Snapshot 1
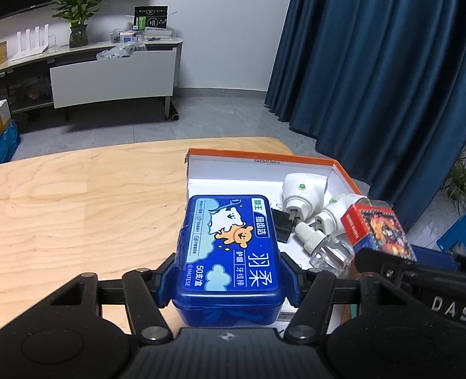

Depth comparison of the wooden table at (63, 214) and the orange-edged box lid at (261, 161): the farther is the orange-edged box lid.
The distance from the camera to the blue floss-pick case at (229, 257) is 13 cm.
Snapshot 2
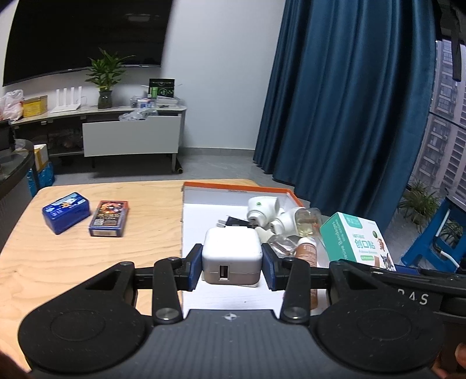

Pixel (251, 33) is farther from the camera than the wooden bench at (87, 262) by 113 cm.
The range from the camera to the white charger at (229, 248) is 14 cm.
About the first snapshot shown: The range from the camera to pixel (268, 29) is 146 cm.
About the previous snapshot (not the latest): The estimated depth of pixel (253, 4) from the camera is 131 cm.
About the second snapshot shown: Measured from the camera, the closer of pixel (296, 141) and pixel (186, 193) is pixel (186, 193).
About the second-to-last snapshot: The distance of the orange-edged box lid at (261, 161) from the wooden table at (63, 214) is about 27 cm.
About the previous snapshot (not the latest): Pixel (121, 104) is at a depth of 142 cm.
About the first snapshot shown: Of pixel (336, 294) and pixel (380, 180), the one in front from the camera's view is pixel (336, 294).
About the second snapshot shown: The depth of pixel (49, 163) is 103 cm.
